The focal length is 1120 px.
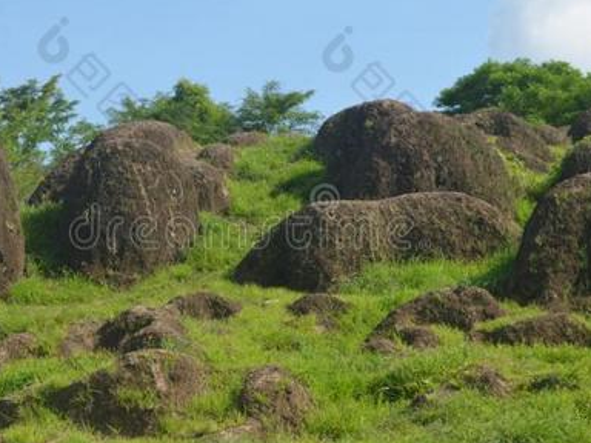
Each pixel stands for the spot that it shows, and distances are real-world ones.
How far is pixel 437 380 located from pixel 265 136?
64.4 feet

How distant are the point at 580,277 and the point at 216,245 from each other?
7170mm

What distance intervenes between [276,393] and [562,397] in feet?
8.78

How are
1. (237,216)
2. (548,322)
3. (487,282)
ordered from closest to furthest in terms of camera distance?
(548,322) → (487,282) → (237,216)

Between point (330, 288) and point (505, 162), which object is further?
point (505, 162)

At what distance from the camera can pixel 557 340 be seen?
12.7 metres

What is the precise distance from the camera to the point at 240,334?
1373 cm

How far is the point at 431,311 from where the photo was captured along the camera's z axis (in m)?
13.7

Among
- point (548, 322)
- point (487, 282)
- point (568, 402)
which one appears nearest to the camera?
point (568, 402)

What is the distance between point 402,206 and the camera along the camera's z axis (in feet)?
58.3

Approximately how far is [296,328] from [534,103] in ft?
112

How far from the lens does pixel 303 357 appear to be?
12.7 m

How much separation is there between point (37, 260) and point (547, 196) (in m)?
8.61

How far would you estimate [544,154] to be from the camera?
26.7 meters

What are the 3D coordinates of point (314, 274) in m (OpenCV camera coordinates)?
(0.28, 0.79, 16.67)

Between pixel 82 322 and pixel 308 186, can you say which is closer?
pixel 82 322

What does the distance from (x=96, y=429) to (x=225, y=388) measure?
4.49ft

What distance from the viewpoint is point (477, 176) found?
20.7m

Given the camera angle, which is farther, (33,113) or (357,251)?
(33,113)

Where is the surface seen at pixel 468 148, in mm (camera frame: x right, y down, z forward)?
(3208, -1356, 20961)

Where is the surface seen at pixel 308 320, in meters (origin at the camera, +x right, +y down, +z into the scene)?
(0.16, 1.26, 14.20)

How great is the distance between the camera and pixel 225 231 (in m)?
20.5

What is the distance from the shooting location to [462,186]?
67.2 feet
